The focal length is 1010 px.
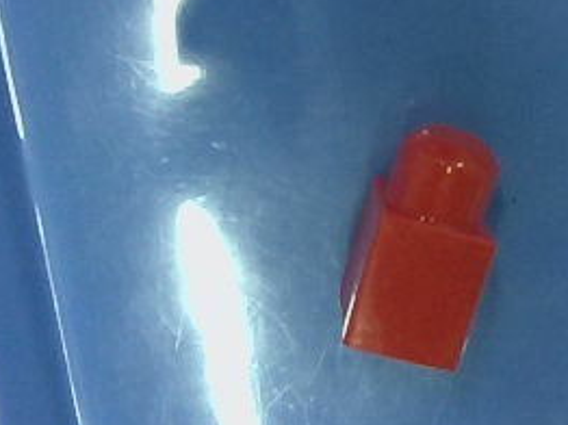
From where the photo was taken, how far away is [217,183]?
277 millimetres

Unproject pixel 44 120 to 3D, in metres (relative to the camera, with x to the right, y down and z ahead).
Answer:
(-0.063, -0.025, 0.270)

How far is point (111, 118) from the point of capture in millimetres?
270

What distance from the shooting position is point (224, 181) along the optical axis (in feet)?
0.908

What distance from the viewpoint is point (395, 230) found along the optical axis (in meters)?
0.248

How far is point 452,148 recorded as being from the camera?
0.254 metres

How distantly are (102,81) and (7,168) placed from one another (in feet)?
0.111

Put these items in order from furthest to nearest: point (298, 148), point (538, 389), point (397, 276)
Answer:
point (538, 389)
point (298, 148)
point (397, 276)

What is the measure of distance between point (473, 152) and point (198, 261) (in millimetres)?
83

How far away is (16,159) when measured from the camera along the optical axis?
10.71 inches

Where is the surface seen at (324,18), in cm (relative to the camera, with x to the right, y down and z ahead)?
(1.0, -5.1, 26.0)

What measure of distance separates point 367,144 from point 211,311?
66 millimetres

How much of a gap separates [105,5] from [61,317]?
0.089 metres

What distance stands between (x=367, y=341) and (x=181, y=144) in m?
0.072

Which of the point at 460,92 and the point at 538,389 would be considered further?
the point at 538,389

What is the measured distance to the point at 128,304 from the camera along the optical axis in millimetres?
290

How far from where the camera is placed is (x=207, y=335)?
0.961ft

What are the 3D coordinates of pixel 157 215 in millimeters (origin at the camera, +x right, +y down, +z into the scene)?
(-34, 1, 280)

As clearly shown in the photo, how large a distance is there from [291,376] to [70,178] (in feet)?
0.279

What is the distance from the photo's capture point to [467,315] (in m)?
0.255

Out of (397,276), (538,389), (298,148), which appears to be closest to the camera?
(397,276)

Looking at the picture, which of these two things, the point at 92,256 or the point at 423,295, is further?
the point at 92,256
